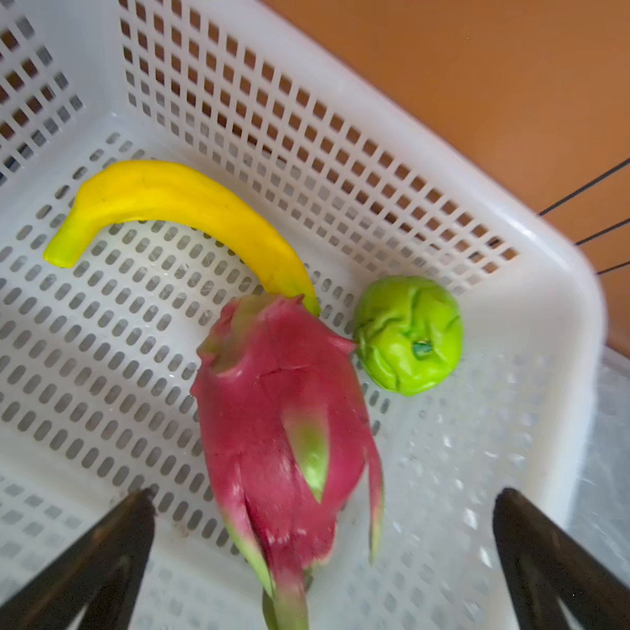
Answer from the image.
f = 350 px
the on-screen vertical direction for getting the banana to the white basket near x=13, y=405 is down
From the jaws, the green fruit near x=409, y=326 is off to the right as seen in the photo.
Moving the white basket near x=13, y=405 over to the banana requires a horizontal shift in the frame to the right.
